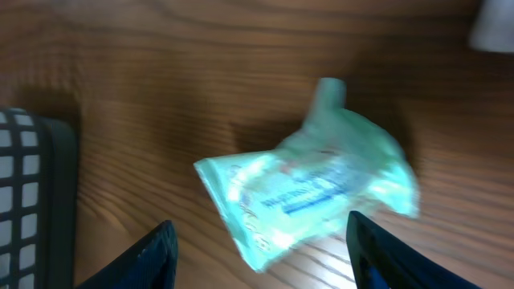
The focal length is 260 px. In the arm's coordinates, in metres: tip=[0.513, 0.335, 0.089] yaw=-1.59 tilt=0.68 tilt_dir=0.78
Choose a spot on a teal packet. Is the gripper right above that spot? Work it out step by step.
Teal packet: pixel (286, 191)
Going straight down, the gripper lands at: (301, 212)
Error right in the image: about -0.008 m
Error up in the image: about 0.011 m
Image right, in the arm's axes = (cos(yaw), sin(yaw)) = (cos(-1.59), sin(-1.59)) = (-0.019, -1.000)
Image up, in the arm's axes = (-sin(yaw), cos(yaw)) = (1.000, -0.019)
Move = error right * image right + error up * image up = -0.008 * (-0.019, -1.000) + 0.011 * (1.000, -0.019) = (0.011, 0.008) m
New position = tip + move = (0.513, 0.335) + (0.011, 0.008) = (0.524, 0.343) m
Length of the move = sqrt(0.011^2 + 0.008^2) = 0.014 m
Lined up (within 0.02 m)? 0.014 < 0.02, so yes
